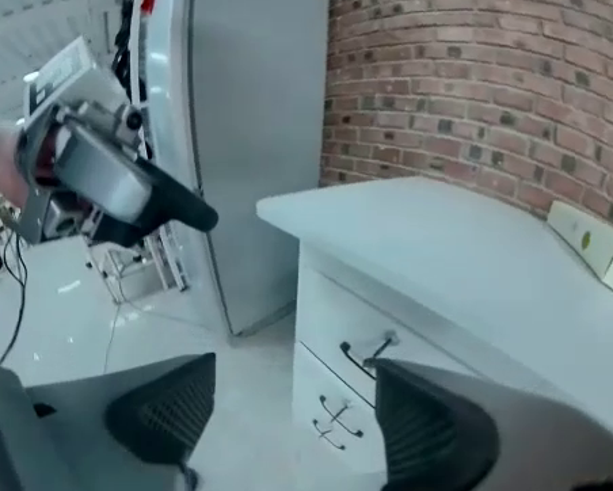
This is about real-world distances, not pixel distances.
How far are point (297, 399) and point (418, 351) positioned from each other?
1.577ft

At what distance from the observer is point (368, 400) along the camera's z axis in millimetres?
272

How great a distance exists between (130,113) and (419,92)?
2.380ft

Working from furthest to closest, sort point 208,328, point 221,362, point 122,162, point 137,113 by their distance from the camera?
1. point 208,328
2. point 221,362
3. point 137,113
4. point 122,162

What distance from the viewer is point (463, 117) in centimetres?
45.0

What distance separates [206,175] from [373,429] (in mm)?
687

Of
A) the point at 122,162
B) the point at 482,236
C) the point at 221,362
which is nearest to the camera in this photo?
the point at 122,162

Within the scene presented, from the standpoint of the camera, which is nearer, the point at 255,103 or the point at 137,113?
the point at 137,113

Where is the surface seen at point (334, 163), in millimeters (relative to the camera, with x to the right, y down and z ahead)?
(120, -350, 838)

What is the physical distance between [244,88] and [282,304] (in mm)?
912

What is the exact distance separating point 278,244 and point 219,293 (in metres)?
0.30

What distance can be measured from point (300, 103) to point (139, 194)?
28.33 inches

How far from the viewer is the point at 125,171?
0.259 ft

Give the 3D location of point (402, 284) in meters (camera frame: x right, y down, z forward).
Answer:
(0.063, 0.025, 0.127)

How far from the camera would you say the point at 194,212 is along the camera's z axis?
0.571 feet

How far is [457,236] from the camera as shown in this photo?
20.5 cm

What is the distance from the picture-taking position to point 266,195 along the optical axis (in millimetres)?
685

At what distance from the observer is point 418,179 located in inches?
20.83

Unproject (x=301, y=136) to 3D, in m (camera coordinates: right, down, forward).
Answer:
(-0.014, -0.395, 0.690)

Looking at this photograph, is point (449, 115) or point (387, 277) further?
point (449, 115)

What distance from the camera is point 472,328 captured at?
0.09 meters

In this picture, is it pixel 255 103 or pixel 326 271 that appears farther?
pixel 255 103

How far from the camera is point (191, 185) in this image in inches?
18.76
